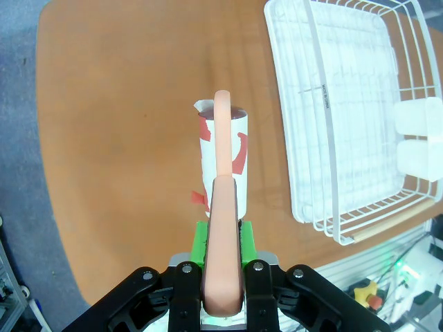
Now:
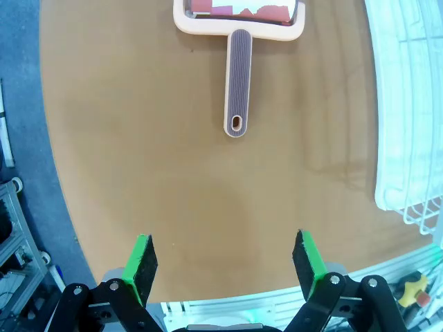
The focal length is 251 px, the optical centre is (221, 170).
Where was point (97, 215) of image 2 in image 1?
[80, 234]
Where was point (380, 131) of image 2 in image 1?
[289, 162]
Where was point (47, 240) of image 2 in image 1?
[26, 274]
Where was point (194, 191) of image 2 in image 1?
[150, 214]
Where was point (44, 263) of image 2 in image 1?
[24, 297]
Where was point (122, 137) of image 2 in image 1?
[98, 177]
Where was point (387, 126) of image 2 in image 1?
[296, 158]
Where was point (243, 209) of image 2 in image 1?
[186, 227]
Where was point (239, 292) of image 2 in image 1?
hidden
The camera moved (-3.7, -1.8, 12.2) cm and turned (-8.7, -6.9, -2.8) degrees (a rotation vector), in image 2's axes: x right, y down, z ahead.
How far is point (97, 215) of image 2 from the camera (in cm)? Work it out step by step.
Match in image 1: (80, 234)
Lens distortion: too large to triangulate
Depth ~ 30.0 cm
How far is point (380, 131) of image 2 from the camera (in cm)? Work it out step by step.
Match in image 1: (289, 162)
Lens distortion: too large to triangulate
Depth ~ 28.2 cm
